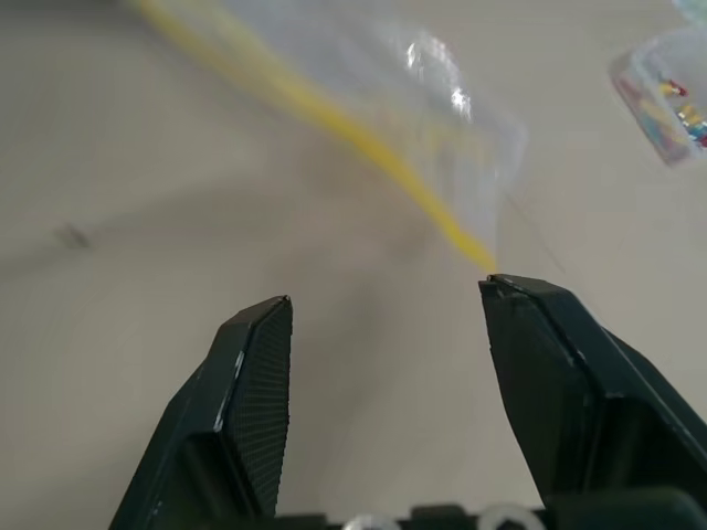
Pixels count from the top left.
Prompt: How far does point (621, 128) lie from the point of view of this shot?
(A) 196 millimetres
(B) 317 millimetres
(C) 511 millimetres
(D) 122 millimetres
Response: (B)

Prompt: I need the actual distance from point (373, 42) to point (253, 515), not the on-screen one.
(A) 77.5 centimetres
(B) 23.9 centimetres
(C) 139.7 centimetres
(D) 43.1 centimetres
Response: (B)

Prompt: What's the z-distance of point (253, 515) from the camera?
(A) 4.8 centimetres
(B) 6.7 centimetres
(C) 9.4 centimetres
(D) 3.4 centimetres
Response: (B)

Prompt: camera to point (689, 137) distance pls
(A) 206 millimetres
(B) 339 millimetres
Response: (B)

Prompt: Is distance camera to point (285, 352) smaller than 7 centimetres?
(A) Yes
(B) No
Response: (B)

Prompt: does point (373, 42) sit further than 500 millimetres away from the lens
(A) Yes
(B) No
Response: (B)

